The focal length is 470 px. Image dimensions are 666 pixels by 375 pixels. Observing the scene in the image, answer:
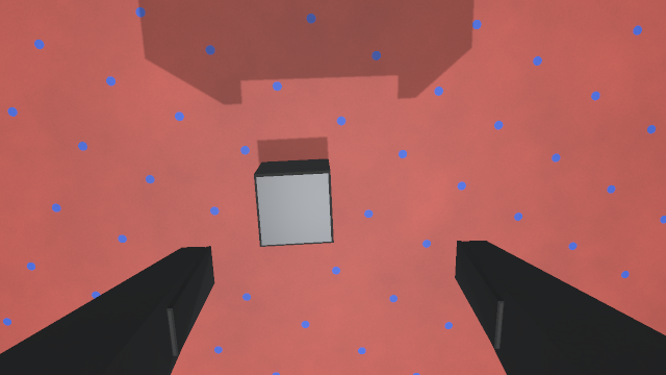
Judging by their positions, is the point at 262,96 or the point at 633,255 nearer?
the point at 262,96

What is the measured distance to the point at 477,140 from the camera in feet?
0.787

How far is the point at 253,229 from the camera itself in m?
0.246

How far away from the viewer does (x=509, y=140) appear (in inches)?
9.47

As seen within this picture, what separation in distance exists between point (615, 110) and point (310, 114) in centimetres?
15.5

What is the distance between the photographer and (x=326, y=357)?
26.5 centimetres

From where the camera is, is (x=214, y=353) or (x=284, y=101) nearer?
(x=284, y=101)

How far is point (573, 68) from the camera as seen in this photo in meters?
0.234

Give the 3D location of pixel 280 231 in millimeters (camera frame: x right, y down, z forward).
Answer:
(-24, 20, 212)

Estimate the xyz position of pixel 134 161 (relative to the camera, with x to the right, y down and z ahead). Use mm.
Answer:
(-99, -13, 236)

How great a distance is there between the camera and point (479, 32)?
22.8cm

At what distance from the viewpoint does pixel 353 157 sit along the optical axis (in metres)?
0.240

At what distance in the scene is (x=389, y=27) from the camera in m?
0.226

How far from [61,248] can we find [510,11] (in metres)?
0.255

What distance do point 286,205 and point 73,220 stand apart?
11.8 cm

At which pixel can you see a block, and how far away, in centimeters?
(293,202), 20.9 centimeters

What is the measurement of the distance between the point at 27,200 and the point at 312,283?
15.2cm
